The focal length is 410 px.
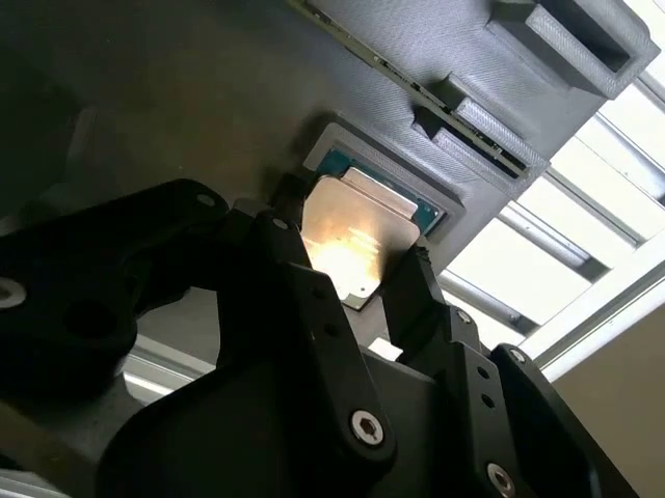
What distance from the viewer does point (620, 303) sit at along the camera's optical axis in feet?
0.628

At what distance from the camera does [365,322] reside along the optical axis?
0.183 meters

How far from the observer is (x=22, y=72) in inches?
5.06

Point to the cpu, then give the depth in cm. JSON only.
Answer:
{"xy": [357, 223], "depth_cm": 14.4}

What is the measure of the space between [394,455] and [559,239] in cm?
14.6

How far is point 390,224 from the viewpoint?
147mm

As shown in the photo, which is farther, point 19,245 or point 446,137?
point 446,137

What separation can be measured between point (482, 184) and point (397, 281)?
48mm

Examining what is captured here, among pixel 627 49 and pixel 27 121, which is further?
pixel 27 121

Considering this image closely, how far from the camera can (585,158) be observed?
15.4cm

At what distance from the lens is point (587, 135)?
5.87 inches

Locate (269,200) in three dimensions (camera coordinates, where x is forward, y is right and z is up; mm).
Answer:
(152, -23, 18)

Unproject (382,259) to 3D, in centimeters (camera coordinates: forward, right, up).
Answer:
(15.1, 1.9, -0.4)

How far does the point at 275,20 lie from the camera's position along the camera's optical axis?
122 mm

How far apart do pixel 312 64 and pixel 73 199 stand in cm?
10.1

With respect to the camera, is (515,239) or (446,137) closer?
(446,137)

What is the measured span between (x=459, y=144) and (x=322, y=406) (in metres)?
0.087

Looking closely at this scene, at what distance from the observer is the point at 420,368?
107 millimetres
